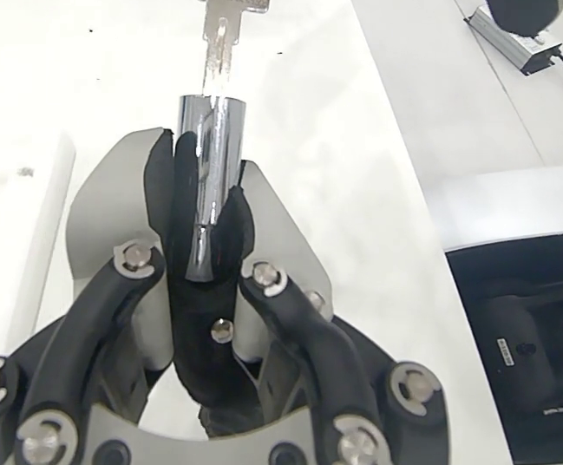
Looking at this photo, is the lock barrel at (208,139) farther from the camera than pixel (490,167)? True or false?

false

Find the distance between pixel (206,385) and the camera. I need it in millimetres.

Close to 116 mm.

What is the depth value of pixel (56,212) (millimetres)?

Roughly 377 mm.

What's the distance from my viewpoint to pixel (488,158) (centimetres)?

Roughly 125.3 cm from the viewpoint.

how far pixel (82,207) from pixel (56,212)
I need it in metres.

They're about 0.333 m apart.

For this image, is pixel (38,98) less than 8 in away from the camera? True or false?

false

